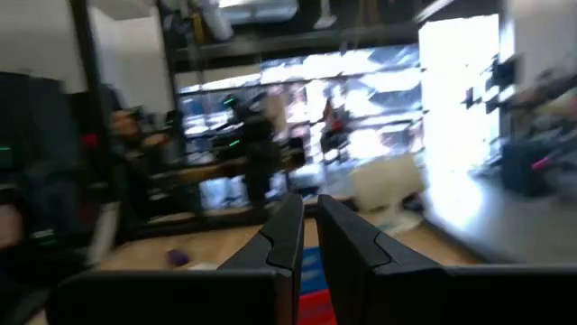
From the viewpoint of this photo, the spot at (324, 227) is 9 centimeters away.
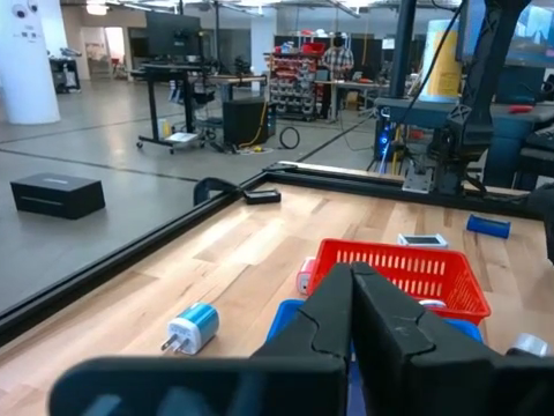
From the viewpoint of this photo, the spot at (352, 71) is 500 centimeters away.
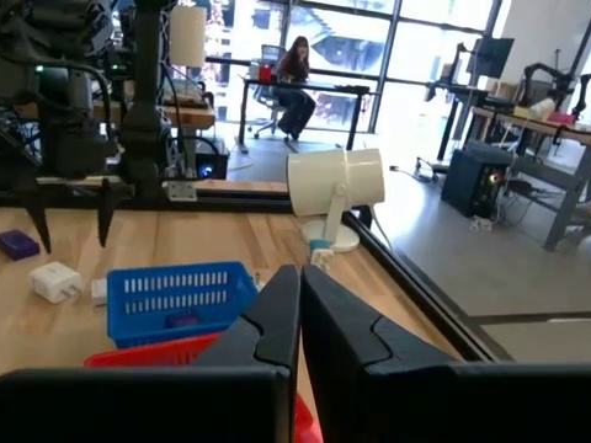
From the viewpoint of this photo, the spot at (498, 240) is 311 centimeters away.
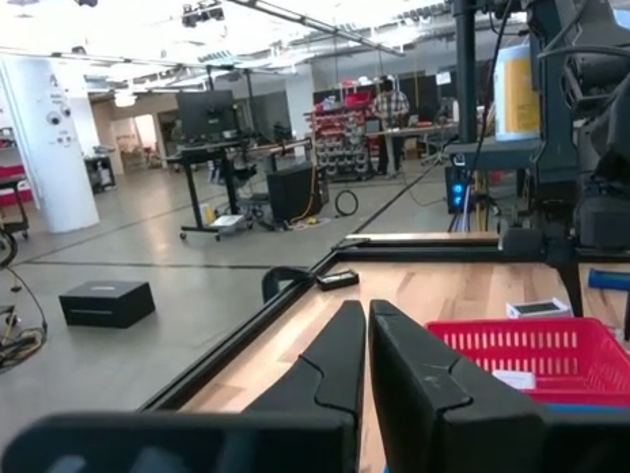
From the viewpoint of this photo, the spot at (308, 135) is 524 centimeters away.
